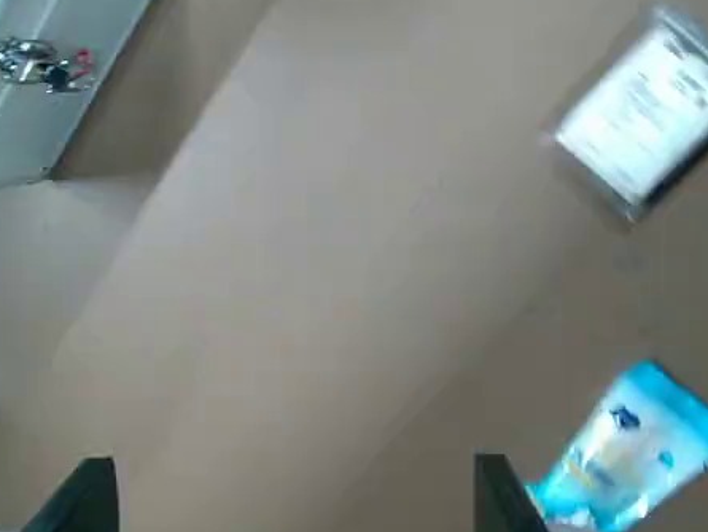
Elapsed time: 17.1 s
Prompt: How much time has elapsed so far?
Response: 17.1 seconds

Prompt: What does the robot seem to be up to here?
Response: It seems to be reaching over a surface with an open gripper, perhaps to pick up one of the packages.

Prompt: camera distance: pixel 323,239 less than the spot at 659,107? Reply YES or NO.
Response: NO

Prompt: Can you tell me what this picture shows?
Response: A blurry view down onto a plain brownish surface shows a blue-and-white packet, a clear-wrapped item with a white label, part of a grey container with small shiny metal and red items, and two dark gripper fingertips at the bottom edge.

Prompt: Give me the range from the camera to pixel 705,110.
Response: It's roughly 0.403 meters from the lens.

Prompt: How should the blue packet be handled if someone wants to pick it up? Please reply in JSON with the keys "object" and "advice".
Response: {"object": "blue packet", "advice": "Grip it gently across its narrower side and avoid squeezing hard, since the packaging looks soft and could crumple or tear."}

